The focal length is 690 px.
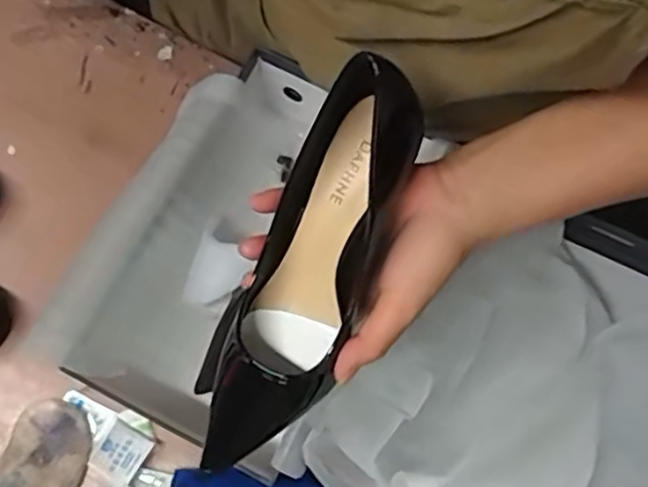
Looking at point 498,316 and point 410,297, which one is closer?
point 410,297

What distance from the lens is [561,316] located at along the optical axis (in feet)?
1.805

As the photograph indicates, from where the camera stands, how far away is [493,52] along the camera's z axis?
0.341 meters

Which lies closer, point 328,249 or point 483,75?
point 483,75

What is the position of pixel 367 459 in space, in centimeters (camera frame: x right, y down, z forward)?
(3.0, 14.7, 46.6)

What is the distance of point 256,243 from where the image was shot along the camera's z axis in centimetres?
41.5

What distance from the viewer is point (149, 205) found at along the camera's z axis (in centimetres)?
52.1

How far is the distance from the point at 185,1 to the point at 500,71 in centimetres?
38.8

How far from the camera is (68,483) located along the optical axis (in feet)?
1.815

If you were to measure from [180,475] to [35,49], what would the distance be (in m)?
0.414

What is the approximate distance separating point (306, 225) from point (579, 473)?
0.286m

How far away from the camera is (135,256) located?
51.6 cm

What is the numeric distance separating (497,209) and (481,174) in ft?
0.067

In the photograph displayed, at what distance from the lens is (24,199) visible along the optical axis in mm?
621

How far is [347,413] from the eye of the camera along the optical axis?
480 mm

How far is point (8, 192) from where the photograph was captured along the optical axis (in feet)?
2.039

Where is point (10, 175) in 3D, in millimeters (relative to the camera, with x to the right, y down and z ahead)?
(-286, -61, 624)

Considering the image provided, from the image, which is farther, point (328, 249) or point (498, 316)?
point (498, 316)

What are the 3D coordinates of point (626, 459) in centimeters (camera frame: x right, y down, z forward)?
(22.0, 15.8, 50.5)

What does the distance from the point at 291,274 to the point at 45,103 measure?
356mm

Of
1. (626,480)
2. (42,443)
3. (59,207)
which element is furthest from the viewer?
(59,207)

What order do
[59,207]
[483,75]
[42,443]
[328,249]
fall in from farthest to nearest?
[59,207]
[42,443]
[328,249]
[483,75]

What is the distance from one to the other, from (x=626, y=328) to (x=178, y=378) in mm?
369
